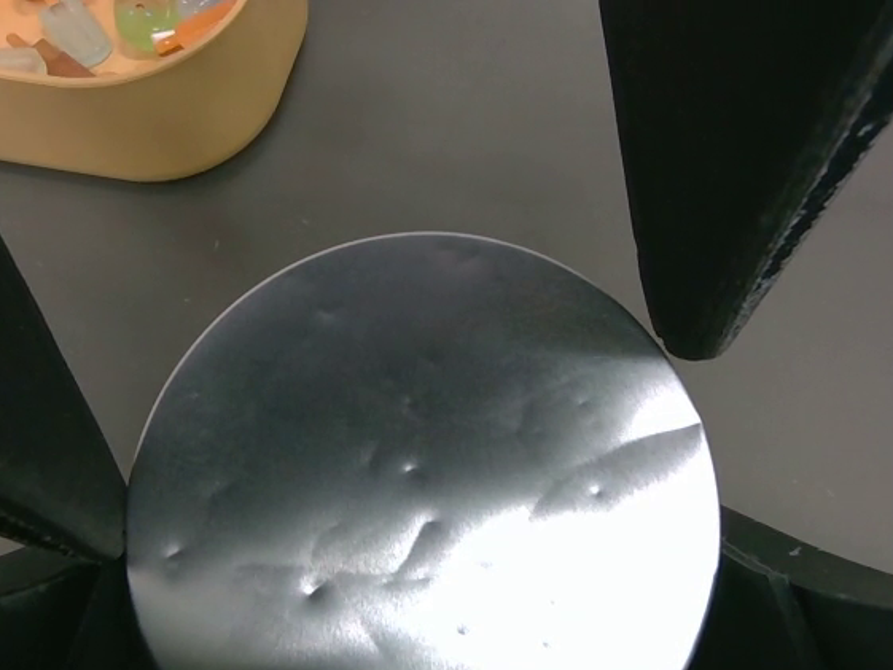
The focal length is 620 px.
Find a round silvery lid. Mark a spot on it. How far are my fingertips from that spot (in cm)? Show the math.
Where the fingertips would meet: pixel (419, 463), depth ≈ 14.9 cm
Round silvery lid: pixel (424, 505), depth ≈ 8.2 cm
Forward = object depth − fingertip depth = 8.2 − 14.9 = -6.7 cm
Right of the fingertips ≈ 0.0 cm
Down from the fingertips ≈ -0.3 cm
Total distance = √(forward² + right² + down²) = √((-6.7)² + 0.0² + (-0.3)²) = 6.7 cm
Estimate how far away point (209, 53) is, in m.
0.147
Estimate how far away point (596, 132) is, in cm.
18.6
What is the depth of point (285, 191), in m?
0.182
